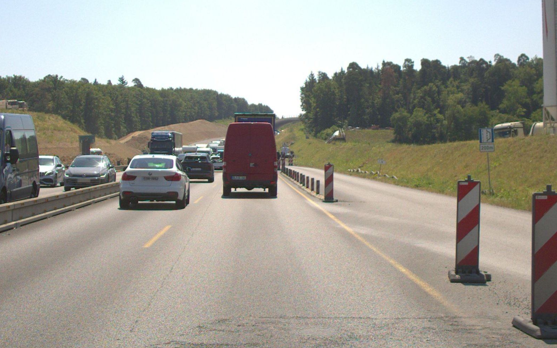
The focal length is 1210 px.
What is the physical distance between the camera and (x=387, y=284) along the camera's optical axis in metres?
14.4

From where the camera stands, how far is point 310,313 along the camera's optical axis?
11548mm

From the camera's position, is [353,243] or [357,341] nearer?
[357,341]

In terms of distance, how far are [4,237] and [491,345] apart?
516 inches

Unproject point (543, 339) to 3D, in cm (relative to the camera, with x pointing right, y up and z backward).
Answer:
(218, -135, -1000)

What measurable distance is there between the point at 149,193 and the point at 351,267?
16.2 m

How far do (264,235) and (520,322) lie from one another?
11.5 m

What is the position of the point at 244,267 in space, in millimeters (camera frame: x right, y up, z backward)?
(-455, -1245, -16159)

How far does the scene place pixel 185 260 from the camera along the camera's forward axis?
17270mm

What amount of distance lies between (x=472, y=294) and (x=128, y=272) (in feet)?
14.9

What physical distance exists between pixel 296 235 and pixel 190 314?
1110 cm

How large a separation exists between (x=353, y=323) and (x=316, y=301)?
1.61 m

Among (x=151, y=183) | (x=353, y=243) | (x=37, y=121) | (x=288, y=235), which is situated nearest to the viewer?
(x=353, y=243)

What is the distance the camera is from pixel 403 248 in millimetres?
19820

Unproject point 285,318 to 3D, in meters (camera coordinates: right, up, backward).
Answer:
(0.07, -1.33, -11.19)

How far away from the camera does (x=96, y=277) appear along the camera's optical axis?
585 inches

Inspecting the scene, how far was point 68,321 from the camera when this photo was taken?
10.9 meters

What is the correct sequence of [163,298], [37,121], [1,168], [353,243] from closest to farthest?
[163,298] < [353,243] < [1,168] < [37,121]

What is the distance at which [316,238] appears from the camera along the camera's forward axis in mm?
21995

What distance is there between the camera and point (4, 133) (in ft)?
89.7

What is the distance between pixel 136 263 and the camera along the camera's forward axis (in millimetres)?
16474

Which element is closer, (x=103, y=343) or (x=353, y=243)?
(x=103, y=343)

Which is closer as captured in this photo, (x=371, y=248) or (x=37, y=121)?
(x=371, y=248)
